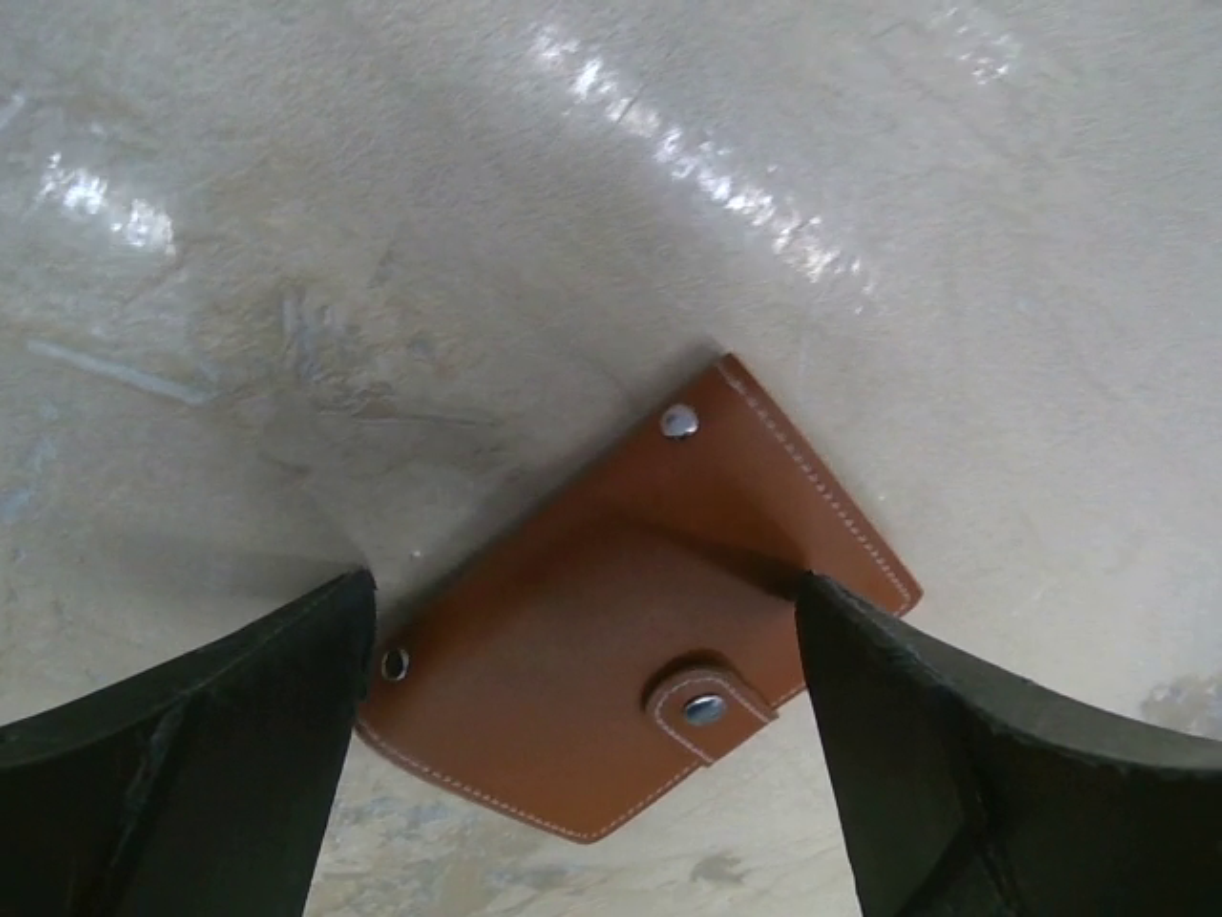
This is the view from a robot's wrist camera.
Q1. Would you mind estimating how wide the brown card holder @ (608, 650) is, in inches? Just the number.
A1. 4.0

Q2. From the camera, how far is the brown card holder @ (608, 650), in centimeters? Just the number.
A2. 15.0

